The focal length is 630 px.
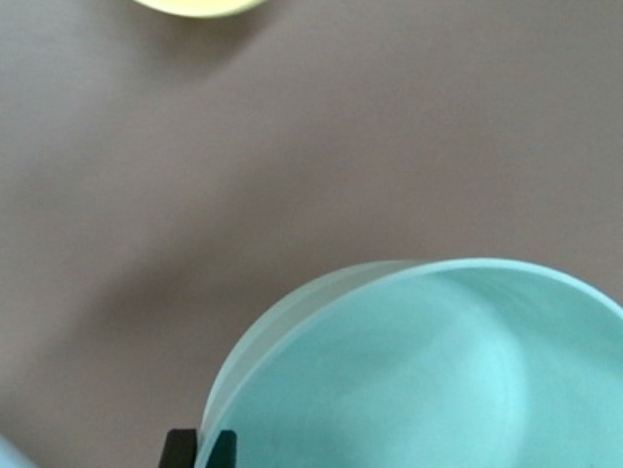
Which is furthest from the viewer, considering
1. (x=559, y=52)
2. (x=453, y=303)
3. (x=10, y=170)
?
(x=559, y=52)

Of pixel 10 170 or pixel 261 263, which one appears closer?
pixel 10 170

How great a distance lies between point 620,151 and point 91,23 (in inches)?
10.38

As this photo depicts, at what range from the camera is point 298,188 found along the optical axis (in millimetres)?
293

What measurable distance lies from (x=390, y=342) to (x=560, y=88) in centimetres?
19.3

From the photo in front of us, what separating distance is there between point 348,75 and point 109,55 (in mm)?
105

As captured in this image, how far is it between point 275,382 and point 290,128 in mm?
140

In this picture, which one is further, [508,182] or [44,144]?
[508,182]

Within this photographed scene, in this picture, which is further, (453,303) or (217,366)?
(217,366)

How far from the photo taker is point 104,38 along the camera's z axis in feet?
0.822

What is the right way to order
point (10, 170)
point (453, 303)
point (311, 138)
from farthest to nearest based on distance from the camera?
point (311, 138)
point (10, 170)
point (453, 303)

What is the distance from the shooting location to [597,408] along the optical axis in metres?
0.177

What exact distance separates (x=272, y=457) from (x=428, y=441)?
0.047 metres

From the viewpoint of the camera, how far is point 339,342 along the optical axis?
0.177 m

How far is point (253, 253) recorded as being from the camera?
0.297 m

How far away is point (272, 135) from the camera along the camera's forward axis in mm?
282

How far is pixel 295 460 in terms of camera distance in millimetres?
183

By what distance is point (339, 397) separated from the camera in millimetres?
182

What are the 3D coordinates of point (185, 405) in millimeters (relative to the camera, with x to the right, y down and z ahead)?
(-64, 86, 310)

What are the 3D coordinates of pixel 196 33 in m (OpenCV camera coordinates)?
(-0.049, -0.085, 0.261)

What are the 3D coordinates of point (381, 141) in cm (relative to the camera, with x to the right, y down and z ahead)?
(3.2, -4.3, 29.7)

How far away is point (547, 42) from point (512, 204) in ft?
0.257

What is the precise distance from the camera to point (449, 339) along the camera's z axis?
18.4cm
